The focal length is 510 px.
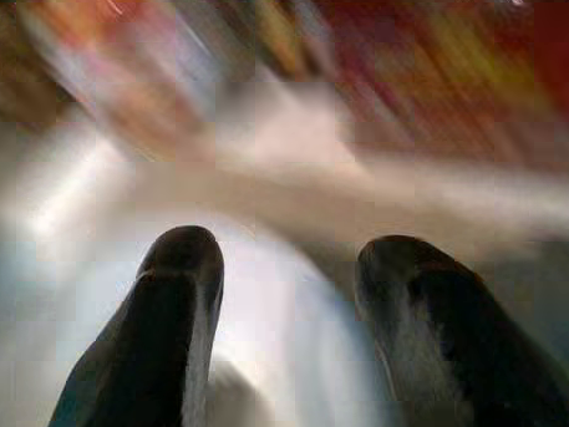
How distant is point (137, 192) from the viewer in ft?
1.077

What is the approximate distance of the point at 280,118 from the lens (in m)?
0.337

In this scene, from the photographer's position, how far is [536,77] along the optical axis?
0.182 metres

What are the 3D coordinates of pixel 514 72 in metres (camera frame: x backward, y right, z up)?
(-0.185, 0.082, 0.050)

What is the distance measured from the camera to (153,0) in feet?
0.866

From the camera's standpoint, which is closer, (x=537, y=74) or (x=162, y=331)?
(x=162, y=331)

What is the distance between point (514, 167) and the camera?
21.7 cm

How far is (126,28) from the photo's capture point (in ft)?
0.859

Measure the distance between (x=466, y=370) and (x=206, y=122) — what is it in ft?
0.844

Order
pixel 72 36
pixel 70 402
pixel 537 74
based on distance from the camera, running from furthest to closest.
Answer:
pixel 72 36
pixel 537 74
pixel 70 402

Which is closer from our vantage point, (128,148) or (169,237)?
(169,237)

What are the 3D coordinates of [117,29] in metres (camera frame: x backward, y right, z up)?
(-0.261, -0.088, 0.097)

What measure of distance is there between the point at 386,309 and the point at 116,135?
252 millimetres

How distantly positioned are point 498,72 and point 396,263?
5.20 inches

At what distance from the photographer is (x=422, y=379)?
0.240ft

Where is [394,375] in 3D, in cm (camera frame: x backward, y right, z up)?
(-8.7, 1.9, -2.8)

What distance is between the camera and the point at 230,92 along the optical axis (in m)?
0.312

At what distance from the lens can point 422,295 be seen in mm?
75

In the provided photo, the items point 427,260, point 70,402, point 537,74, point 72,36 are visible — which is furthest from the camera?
point 72,36

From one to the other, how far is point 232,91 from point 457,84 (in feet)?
0.500

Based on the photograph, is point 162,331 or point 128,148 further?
point 128,148

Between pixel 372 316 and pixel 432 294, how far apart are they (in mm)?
25
